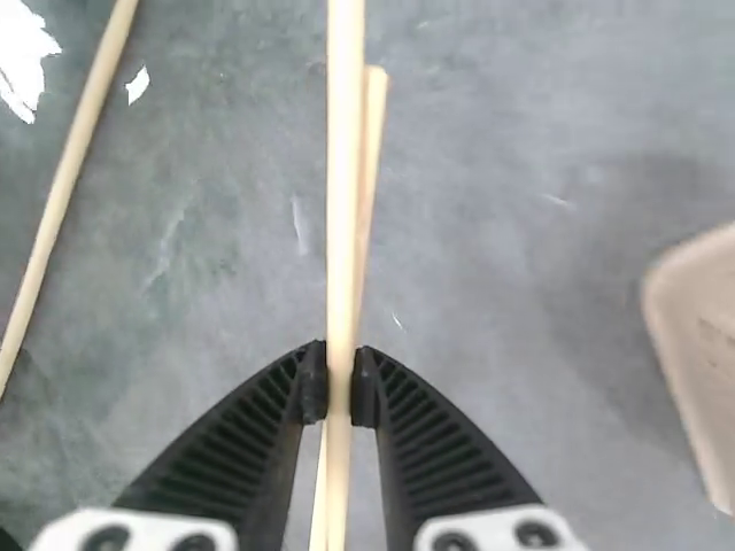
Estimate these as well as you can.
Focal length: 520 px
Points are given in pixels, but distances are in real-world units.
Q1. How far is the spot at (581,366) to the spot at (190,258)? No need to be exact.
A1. My estimate is 16 centimetres.

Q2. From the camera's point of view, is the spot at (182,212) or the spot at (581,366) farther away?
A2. The spot at (581,366) lies farther out.

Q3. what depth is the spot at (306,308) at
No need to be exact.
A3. Roughly 20 centimetres from the viewpoint.

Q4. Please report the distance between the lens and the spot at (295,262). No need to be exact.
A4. Approximately 19 centimetres.

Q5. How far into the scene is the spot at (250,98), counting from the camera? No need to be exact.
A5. Close to 17 centimetres.

